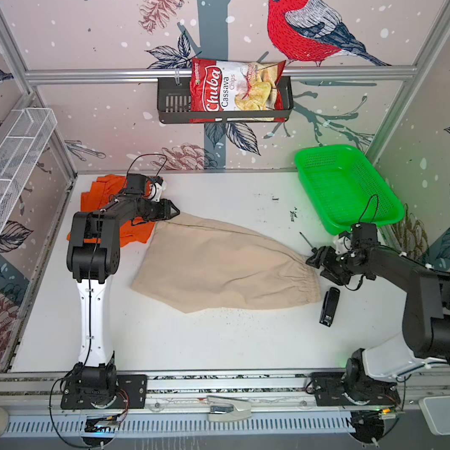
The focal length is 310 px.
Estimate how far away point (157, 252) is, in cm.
99.2
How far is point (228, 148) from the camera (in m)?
1.21
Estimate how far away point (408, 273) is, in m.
0.51
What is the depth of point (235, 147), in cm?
120.2
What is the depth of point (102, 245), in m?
0.62
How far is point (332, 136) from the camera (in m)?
1.17
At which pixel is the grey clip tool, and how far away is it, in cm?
(223, 408), 70.9 cm
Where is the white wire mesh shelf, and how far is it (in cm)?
(30, 131), 92.0 cm
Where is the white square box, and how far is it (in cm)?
(446, 415), 69.9 cm
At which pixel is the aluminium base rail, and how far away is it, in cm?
(169, 395), 75.1 cm
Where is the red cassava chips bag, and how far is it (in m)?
(215, 85), 0.889 m
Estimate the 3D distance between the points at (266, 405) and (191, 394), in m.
0.18
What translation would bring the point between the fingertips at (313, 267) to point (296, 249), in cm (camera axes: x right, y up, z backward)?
-4.0, 4.9, -4.7
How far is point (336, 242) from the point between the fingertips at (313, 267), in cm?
10.5
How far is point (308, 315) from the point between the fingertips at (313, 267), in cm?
14.9
